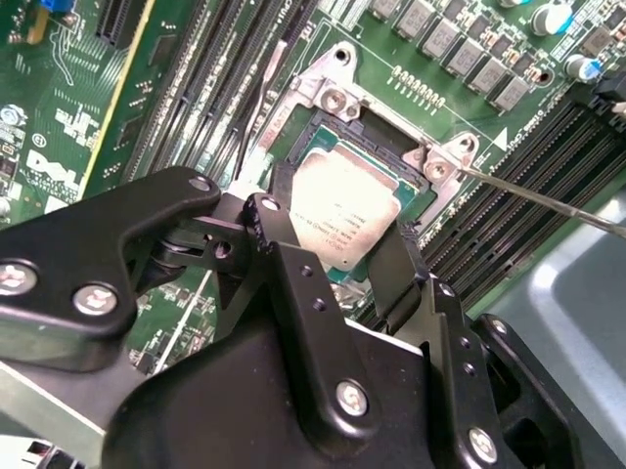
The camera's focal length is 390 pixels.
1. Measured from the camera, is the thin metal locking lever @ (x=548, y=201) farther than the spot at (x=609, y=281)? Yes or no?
No
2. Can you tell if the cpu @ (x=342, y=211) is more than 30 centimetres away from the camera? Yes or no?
No
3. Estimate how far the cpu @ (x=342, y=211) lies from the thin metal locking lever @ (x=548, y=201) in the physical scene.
6.8 centimetres
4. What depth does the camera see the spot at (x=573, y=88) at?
13.1 centimetres
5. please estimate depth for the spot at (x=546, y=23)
11.6 centimetres
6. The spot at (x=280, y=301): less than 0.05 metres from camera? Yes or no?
No
